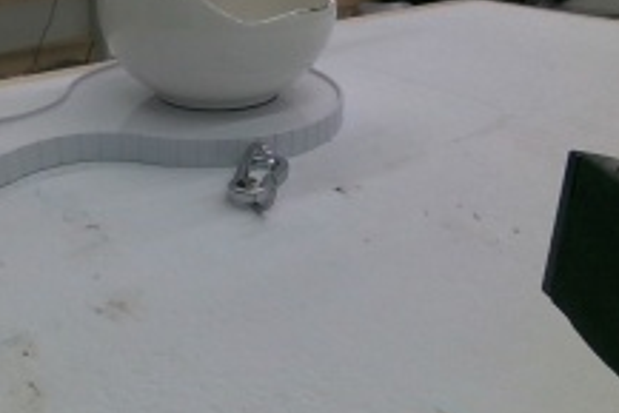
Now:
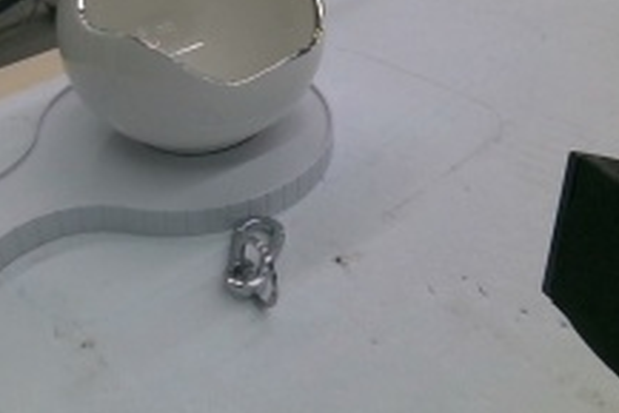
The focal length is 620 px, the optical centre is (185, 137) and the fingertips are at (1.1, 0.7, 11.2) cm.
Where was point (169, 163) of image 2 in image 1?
[188, 115]
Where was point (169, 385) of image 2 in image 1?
[166, 255]
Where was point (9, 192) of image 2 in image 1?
[38, 123]
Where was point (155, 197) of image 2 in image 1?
[171, 132]
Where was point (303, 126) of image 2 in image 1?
[315, 97]
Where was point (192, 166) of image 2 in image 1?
[209, 117]
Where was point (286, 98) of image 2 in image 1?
[298, 56]
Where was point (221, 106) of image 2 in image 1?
[238, 52]
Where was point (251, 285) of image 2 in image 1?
[252, 192]
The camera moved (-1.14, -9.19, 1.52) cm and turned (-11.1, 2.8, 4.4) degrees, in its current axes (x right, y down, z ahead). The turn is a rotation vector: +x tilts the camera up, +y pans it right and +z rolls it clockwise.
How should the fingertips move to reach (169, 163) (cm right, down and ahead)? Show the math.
In image 1: (188, 115)
Lens distortion: small
Without the rotation = (188, 115) rotated by (11.1, -2.8, -4.4) degrees = (151, -7)
Parallax in y = -7 - 163 = -170 px
Pixels from centre = -7 - 137 = -144 px
Depth = (focal length * move down - pixels from centre * move ahead) / parallax = (620 * (-9.19) - (-144) * 1.52) / (-170) = (-5697.8 - (-218.88)) / (-170) = -5478.92 / (-170) = 32.2 cm
Right of the camera = (x - centre x) * depth / focal length = (169 - 185) * 32.2 / 620 = -0.8 cm
Down from the camera = (y - centre y) * depth / focal length = (163 - 137) * 32.2 / 620 = 1.4 cm
From the fingertips = (right, down, depth) - fingertips = (-0.8, 1.4, 32.2) - (1.1, 0.7, 11.2) = (-1.9, 0.7, 21.0) cm
Between the fingers? no
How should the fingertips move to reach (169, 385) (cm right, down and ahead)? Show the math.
In image 1: (166, 255)
Lens distortion: small
Without the rotation = (166, 255) rotated by (11.1, -2.8, -4.4) degrees = (141, 136)
Parallax in y = 136 - 385 = -249 px
Pixels from centre = 136 - 137 = -1 px
Depth = (focal length * move down - pixels from centre * move ahead) / parallax = (620 * (-9.19) - (-1) * 1.52) / (-249) = (-5697.8 - (-1.52)) / (-249) = -5696.28 / (-249) = 22.9 cm
Right of the camera = (x - centre x) * depth / focal length = (169 - 185) * 22.9 / 620 = -0.6 cm
Down from the camera = (y - centre y) * depth / focal length = (385 - 137) * 22.9 / 620 = 9.2 cm
From the fingertips = (right, down, depth) - fingertips = (-0.6, 9.2, 22.9) - (1.1, 0.7, 11.2) = (-1.7, 8.5, 11.7) cm
Between the fingers? no
